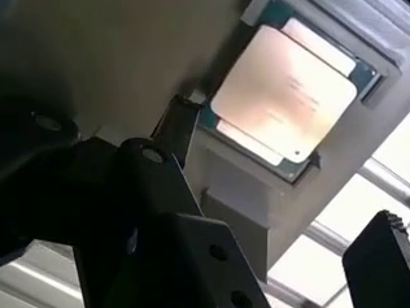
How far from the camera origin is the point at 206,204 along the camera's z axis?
0.214m

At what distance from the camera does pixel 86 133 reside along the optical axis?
0.212m

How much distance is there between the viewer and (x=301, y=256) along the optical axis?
239mm

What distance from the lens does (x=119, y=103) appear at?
0.205 metres

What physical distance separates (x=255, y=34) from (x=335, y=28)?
27mm

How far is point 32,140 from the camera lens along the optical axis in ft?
0.330

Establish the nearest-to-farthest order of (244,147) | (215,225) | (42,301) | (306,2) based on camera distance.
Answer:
(215,225)
(306,2)
(244,147)
(42,301)

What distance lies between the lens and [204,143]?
198mm

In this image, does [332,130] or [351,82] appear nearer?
[351,82]

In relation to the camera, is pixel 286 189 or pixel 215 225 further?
pixel 286 189

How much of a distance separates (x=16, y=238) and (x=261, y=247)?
12.9 centimetres

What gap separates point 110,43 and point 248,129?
0.059 metres

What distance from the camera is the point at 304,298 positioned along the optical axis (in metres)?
0.251

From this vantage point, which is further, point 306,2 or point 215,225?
point 306,2

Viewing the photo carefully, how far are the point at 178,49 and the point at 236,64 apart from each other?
2.6 cm

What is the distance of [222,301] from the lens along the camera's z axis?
0.073 meters

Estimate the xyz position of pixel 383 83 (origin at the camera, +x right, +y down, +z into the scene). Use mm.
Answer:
(64, -25, 179)

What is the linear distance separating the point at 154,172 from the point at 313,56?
0.091 meters

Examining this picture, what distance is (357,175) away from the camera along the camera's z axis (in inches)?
8.51

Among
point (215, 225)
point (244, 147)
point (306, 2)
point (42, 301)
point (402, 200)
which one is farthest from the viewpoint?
point (42, 301)

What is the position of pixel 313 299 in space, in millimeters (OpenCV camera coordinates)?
(55, 74, 251)

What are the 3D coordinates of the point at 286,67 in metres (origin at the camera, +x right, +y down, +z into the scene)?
(0.028, -0.030, 0.177)
